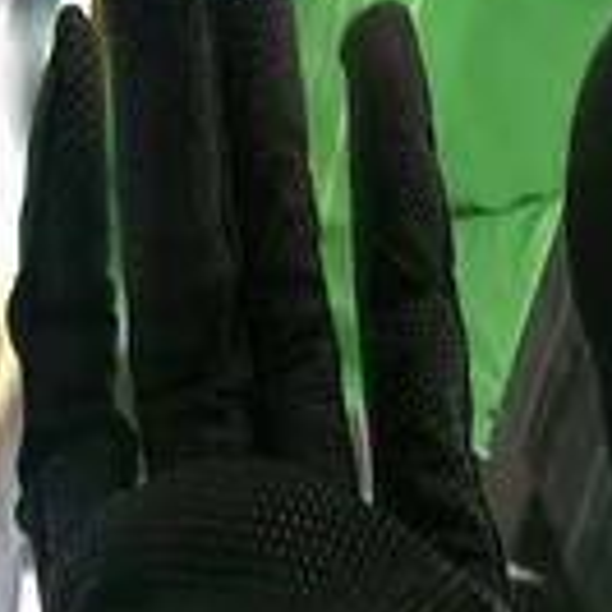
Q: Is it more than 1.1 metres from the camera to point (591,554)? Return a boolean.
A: True
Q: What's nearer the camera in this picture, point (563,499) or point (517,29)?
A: Point (517,29).
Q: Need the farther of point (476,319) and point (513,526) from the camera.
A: Point (513,526).
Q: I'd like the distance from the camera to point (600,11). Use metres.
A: Roughly 1.36 metres.
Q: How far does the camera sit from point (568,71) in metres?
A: Roughly 1.39 metres.
